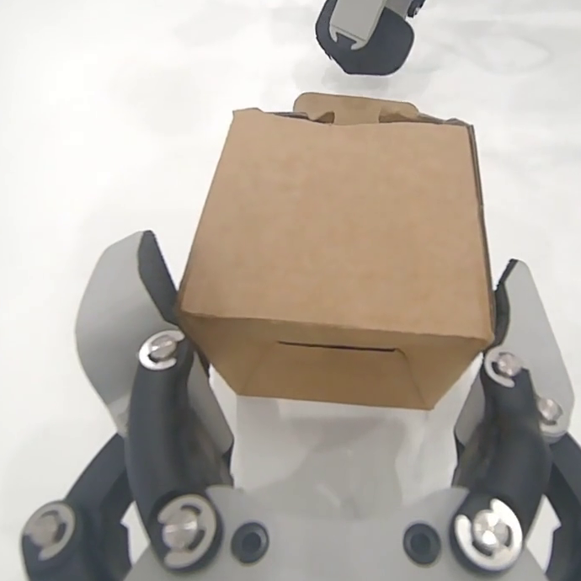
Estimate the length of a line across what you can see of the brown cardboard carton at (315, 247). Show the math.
Real size ≈ 7.5 cm
Opposite edges: (194, 237), (489, 262)
Size in pixels = √((489 - 194)² + (262 - 237)²) = 296 px
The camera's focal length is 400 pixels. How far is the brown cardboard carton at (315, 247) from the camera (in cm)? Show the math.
Distance from the camera = focal length · real size / size in pixels = 400 · 7.5 / 296 = 10.1 cm
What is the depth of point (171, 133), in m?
0.25
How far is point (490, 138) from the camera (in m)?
0.25
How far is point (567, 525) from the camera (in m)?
0.08
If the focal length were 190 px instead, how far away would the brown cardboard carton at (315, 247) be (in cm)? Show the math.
Distance from the camera = focal length · real size / size in pixels = 190 · 7.5 / 296 = 4.8 cm
